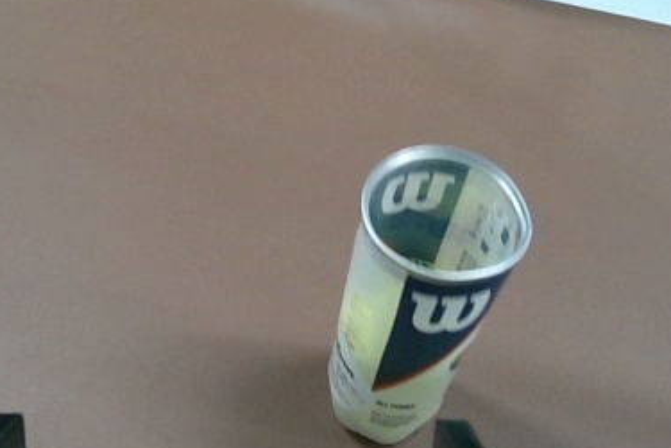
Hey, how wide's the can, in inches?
about 2.7 inches
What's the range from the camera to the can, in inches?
about 14.1 inches
